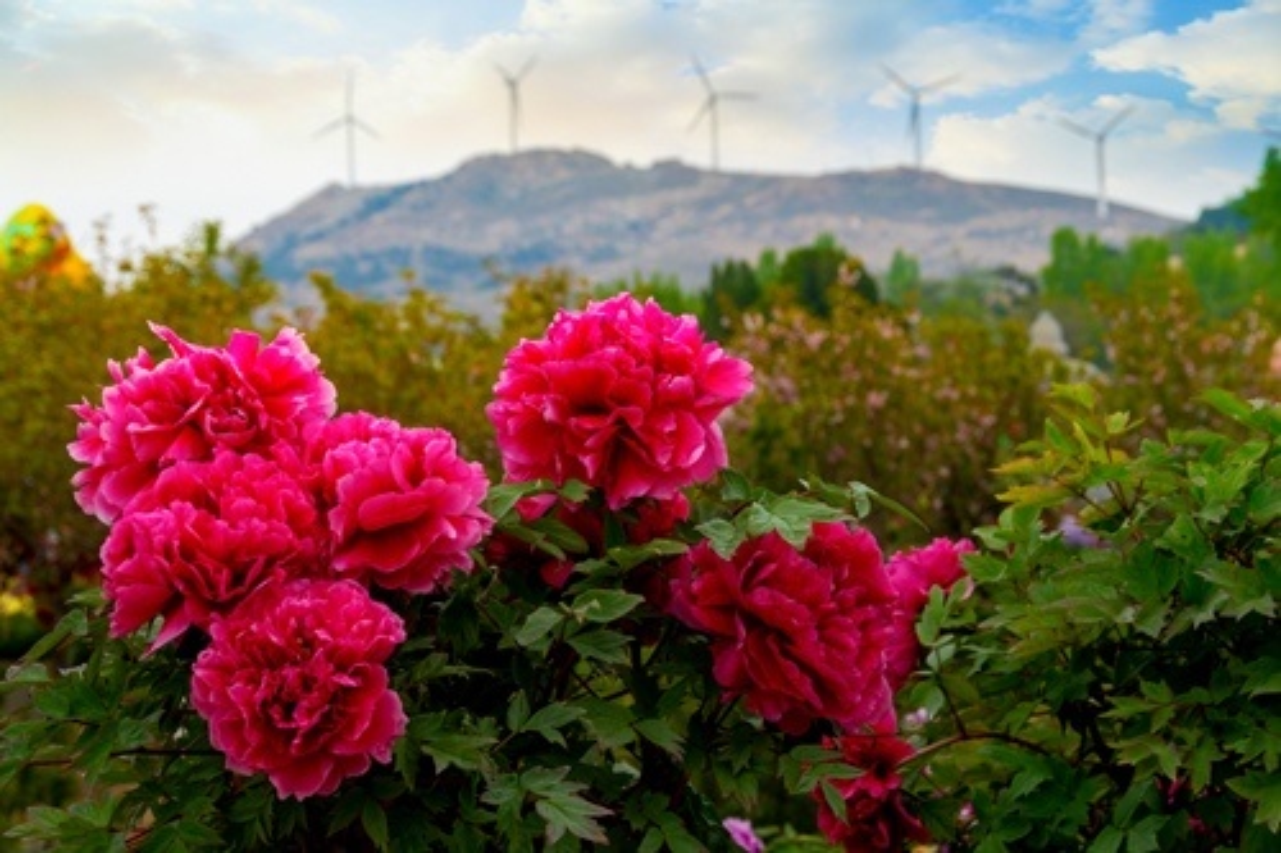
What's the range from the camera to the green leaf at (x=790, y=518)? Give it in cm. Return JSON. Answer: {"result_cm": 94.4}
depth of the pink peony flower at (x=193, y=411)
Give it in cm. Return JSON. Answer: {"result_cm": 99.4}
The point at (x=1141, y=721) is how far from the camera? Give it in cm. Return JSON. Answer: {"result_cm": 101.4}
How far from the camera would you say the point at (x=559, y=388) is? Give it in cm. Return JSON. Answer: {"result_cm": 98.1}
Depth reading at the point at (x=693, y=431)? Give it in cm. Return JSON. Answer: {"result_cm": 96.8}
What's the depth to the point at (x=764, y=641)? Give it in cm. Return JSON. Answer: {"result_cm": 96.7}
